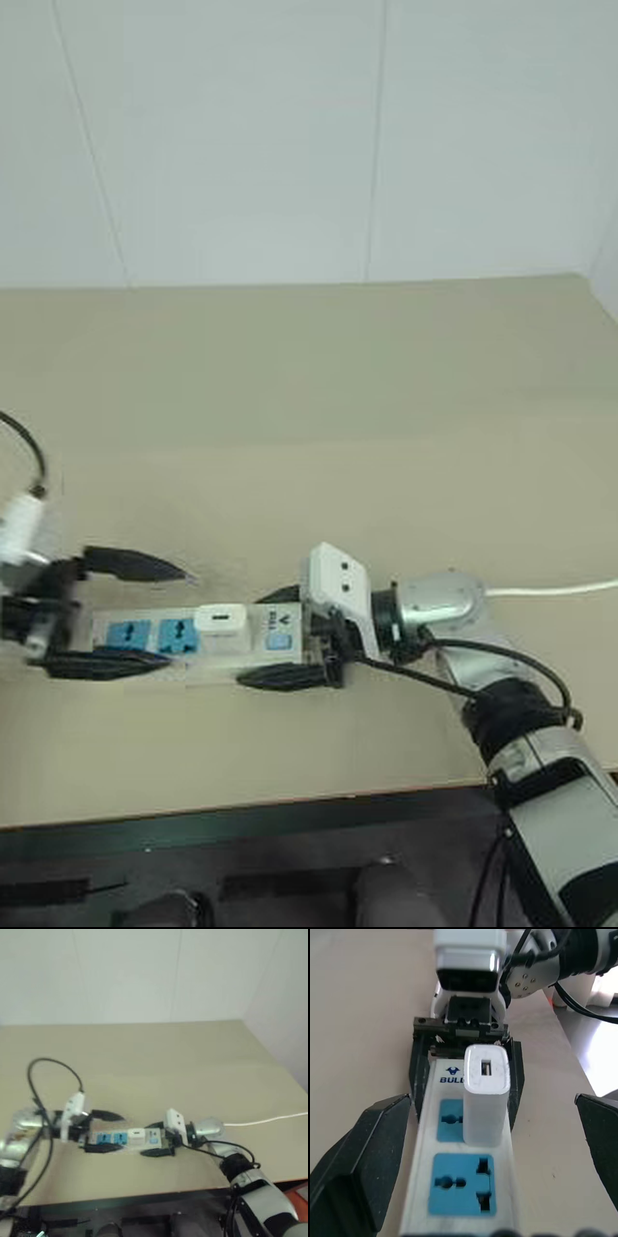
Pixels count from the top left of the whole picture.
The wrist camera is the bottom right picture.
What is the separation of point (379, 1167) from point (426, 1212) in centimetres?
6.0

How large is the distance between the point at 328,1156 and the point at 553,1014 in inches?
12.51

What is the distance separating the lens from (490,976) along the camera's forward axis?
0.557ft

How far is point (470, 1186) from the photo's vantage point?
0.128 meters

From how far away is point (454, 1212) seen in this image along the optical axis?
119 millimetres

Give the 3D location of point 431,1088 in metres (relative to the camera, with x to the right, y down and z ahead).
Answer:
(-0.022, 0.004, 0.173)

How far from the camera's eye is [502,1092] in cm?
11.7

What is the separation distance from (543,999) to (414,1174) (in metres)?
0.303

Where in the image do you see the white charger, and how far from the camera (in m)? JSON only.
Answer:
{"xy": [487, 1092], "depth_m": 0.117}

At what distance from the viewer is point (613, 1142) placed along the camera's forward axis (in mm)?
78

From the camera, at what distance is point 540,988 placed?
0.898 ft

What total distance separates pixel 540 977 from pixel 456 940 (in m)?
0.132

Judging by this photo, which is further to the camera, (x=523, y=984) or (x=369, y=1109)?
(x=523, y=984)

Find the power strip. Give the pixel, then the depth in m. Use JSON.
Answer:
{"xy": [456, 1182], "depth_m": 0.131}

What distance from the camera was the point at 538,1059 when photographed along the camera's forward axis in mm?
263

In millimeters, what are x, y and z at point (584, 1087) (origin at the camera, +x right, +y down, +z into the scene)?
(111, 4, 231)

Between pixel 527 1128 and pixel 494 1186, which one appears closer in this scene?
pixel 494 1186

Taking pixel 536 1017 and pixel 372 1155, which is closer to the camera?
pixel 372 1155

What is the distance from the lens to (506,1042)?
208mm
